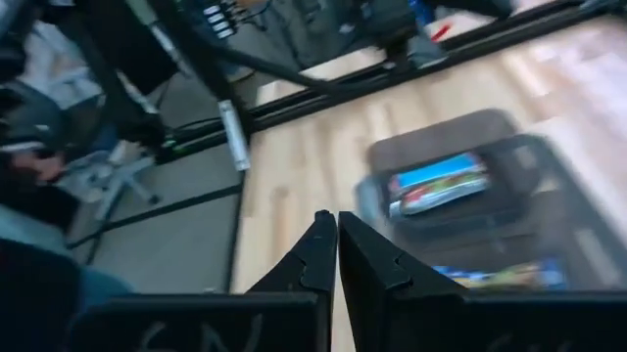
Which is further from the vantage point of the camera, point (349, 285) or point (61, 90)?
point (61, 90)

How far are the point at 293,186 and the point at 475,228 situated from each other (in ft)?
1.03

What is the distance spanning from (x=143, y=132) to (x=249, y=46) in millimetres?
1222

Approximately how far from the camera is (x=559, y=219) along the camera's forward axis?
15.37 inches

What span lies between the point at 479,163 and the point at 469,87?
19.3 cm

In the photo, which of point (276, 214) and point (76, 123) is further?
point (76, 123)

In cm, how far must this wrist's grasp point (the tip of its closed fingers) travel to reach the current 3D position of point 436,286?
5.1

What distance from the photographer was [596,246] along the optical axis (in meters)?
0.36

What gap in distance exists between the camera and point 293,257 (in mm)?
72

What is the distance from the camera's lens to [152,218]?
6.729 feet

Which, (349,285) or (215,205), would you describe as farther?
(215,205)

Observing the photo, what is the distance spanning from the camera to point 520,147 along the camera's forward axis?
0.47m

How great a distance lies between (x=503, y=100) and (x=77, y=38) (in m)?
0.84

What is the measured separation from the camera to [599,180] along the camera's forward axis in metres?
0.40

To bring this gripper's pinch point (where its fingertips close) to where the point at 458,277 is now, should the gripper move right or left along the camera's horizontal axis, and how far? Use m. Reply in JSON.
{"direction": "right", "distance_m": 0.157}

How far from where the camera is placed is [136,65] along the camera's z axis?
3.05m

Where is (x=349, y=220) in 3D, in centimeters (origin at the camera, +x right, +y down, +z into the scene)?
(1.1, 1.4, 9.7)

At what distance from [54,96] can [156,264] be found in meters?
1.41

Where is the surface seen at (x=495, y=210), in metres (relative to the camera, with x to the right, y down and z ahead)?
(0.244, 0.049, 0.423)

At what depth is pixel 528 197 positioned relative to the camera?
1.382 ft

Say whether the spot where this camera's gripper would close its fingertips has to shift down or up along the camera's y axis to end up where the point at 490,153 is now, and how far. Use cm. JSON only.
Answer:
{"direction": "up", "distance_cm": 5.0}

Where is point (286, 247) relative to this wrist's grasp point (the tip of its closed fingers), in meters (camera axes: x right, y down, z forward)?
(-0.052, 0.102, 0.410)

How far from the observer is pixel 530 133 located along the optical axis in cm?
48.0

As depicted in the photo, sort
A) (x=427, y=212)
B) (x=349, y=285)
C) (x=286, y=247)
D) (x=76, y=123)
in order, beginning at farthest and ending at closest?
(x=76, y=123) → (x=286, y=247) → (x=427, y=212) → (x=349, y=285)

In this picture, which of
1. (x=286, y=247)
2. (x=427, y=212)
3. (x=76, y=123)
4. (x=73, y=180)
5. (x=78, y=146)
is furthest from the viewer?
(x=73, y=180)

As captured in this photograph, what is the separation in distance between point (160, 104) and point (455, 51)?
3.04 metres

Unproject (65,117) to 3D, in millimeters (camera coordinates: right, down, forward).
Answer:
(-1577, -358, 2024)
